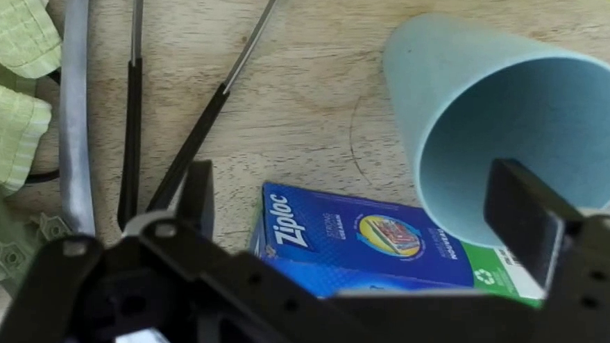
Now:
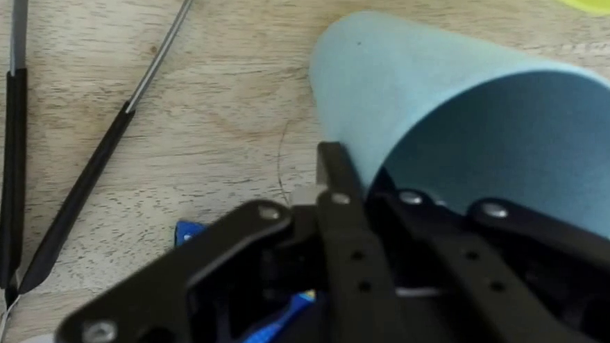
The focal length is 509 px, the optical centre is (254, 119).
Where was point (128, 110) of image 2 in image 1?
[225, 92]
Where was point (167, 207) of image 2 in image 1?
[254, 171]
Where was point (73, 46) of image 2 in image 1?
[178, 38]
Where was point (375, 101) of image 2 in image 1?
[438, 93]
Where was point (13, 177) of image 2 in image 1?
[132, 146]
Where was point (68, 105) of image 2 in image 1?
[174, 87]
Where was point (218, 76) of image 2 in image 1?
[298, 60]
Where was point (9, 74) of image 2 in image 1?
[130, 63]
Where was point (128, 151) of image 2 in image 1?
[222, 124]
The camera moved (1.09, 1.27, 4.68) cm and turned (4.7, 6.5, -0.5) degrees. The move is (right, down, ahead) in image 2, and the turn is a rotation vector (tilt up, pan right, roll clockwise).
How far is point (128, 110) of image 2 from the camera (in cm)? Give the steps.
In image 1: (225, 92)
Lens distortion: small
Corrected for the turn = (225, 92) rotated by (-4.7, -6.5, 0.5) degrees = (167, 133)
Disparity in x = 167 - 128 = 39 px
Pixels from centre = 167 - 254 = -87 px
Depth = (focal length × move right - pixels from centre × move ahead) / disparity = (509 × 1.09 - (-87) × 4.68) / 39 = (554.81 - (-407.16)) / 39 = 961.97 / 39 = 24.7 cm
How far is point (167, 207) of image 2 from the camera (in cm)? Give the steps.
In image 1: (254, 171)
Lens distortion: small
Corrected for the turn = (254, 171) rotated by (-4.7, -6.5, 0.5) degrees = (195, 214)
Disparity in x = 195 - 167 = 28 px
Pixels from centre = 195 - 254 = -59 px
Depth = (focal length × move right - pixels from centre × move ahead) / disparity = (509 × 1.09 - (-59) × 4.68) / 28 = (554.81 - (-276.12)) / 28 = 830.93 / 28 = 29.7 cm
